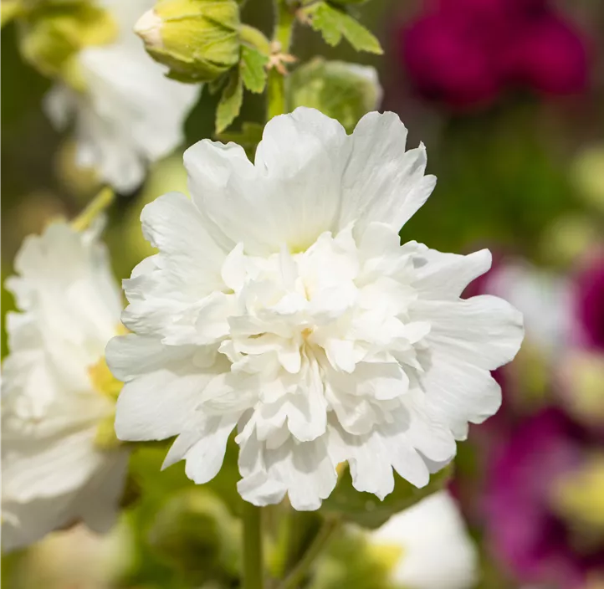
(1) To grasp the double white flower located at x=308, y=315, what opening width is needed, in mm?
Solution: 88 millimetres
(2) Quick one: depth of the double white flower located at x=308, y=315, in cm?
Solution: 28.5 centimetres
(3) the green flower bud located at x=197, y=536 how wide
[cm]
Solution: 2.3 centimetres
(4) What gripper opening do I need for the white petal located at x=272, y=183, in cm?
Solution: 3.3 centimetres
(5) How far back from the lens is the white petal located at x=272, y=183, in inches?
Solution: 11.0 inches
